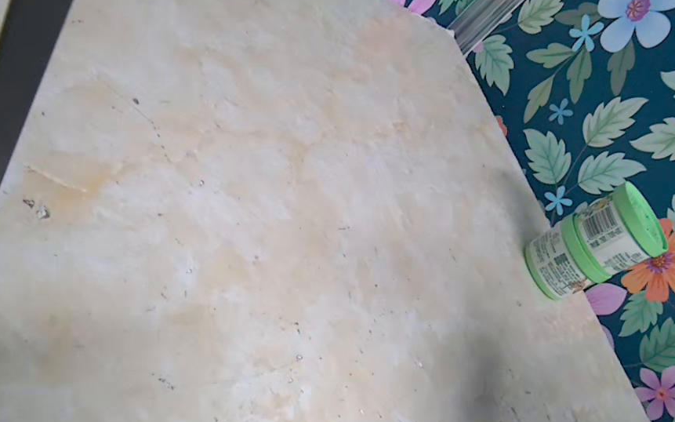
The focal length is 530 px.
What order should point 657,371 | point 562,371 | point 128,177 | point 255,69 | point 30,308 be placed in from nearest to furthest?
point 30,308 < point 128,177 < point 255,69 < point 562,371 < point 657,371

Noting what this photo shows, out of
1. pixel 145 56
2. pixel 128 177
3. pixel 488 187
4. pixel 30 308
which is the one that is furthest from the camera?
pixel 488 187

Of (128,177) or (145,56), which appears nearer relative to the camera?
(128,177)

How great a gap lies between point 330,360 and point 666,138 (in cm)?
54.5

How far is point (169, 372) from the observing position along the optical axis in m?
0.218

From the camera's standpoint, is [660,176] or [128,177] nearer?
[128,177]

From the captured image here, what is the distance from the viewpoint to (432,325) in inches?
14.46

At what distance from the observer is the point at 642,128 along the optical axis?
2.154 ft

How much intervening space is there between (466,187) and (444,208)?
0.213 feet

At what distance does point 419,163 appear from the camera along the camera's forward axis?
1.587 ft

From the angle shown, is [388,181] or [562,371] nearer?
[388,181]

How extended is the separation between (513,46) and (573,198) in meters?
0.212

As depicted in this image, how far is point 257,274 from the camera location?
283 millimetres

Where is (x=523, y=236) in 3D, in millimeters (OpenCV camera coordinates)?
(197, 29, 567)

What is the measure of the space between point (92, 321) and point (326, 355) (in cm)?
12.5

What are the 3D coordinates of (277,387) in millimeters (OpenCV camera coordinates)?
(-30, 83, 250)

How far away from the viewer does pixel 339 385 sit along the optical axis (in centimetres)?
27.8

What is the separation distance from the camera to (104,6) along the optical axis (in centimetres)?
31.5

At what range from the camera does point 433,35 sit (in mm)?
690

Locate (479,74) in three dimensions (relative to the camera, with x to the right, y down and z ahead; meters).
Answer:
(0.203, -0.176, 0.803)

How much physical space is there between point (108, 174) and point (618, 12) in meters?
0.645

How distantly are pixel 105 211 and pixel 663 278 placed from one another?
0.636 meters

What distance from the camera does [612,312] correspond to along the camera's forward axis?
0.668m
